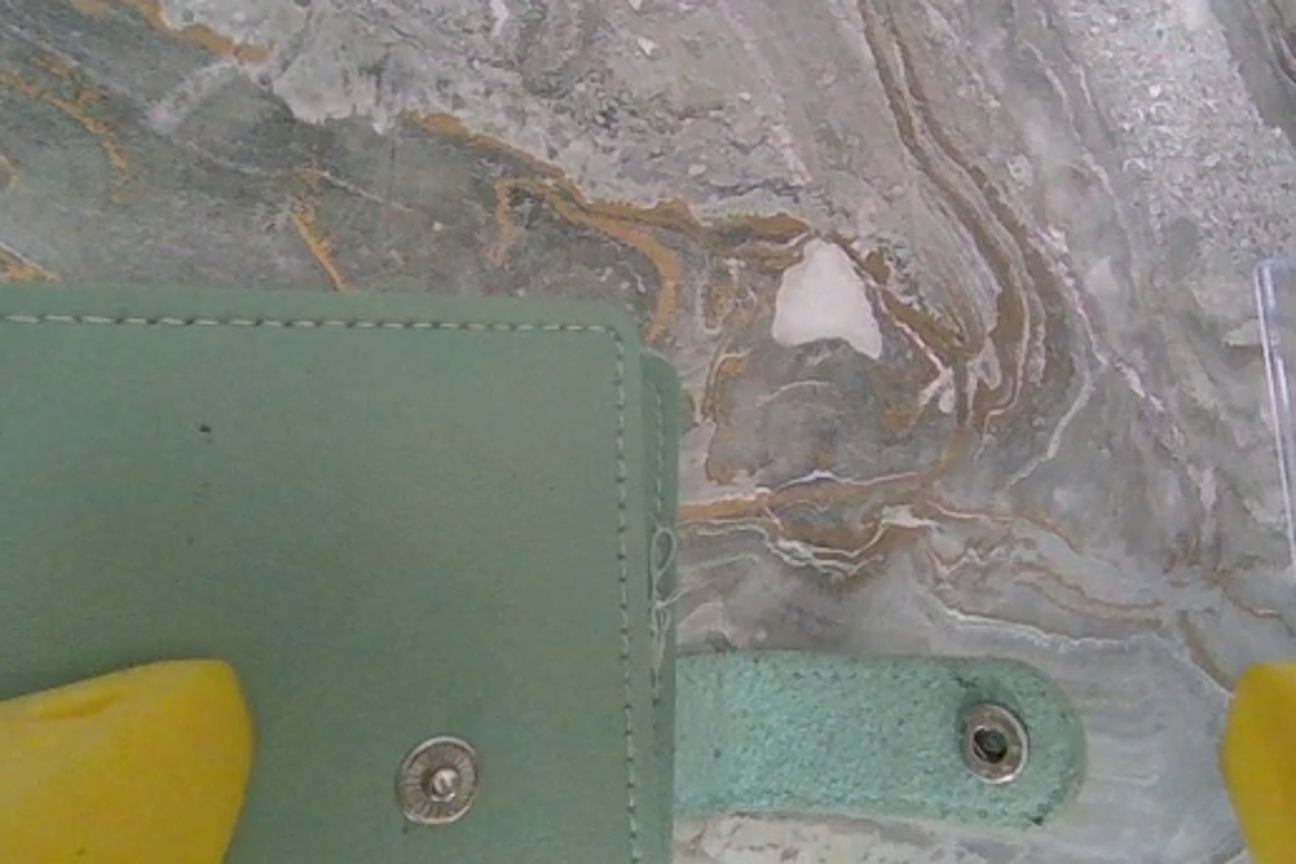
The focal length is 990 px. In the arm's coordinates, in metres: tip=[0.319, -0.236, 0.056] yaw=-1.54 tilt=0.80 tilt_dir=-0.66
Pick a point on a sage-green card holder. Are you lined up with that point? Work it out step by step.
Sage-green card holder: at (385, 503)
Spot straight below the gripper: (616, 678)
Gap right in the picture ≈ -0.027 m
Gap up in the picture ≈ 0.021 m
Picture right, in the arm's axes = (cos(yaw), sin(yaw)) = (cos(-1.54), sin(-1.54)) = (0.031, -1.000)
Picture up, in the arm's axes = (-sin(yaw), cos(yaw)) = (1.000, 0.031)
Move = gap right * picture right + gap up * picture up = -0.027 * (0.031, -1.000) + 0.021 * (1.000, 0.031) = (0.020, 0.028) m
New position = tip + move = (0.319, -0.236) + (0.020, 0.028) = (0.339, -0.208) m
Length of the move = sqrt(0.020^2 + 0.028^2) = 0.034 m
Lined up (within 0.02 m)? 0.034 >= 0.02, so no
